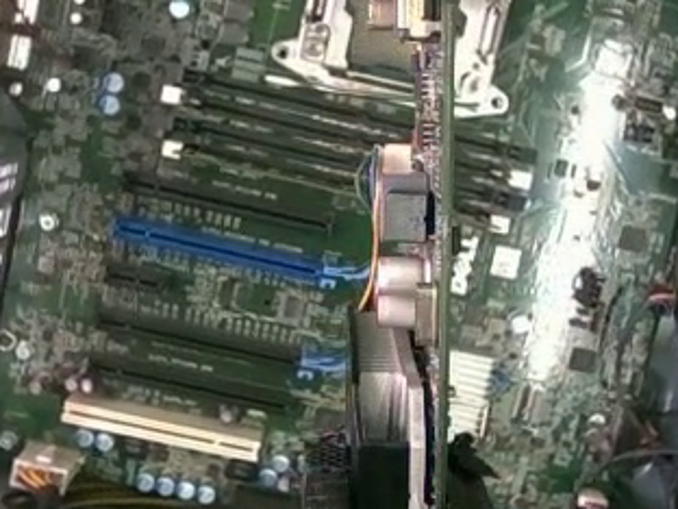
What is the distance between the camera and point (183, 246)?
The estimated depth of point (183, 246) from the camera is 36.8 cm.
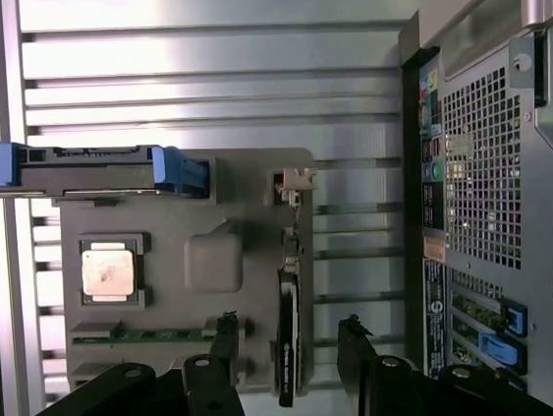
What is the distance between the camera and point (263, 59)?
The estimated depth of point (263, 59) from the camera is 33.7 cm.
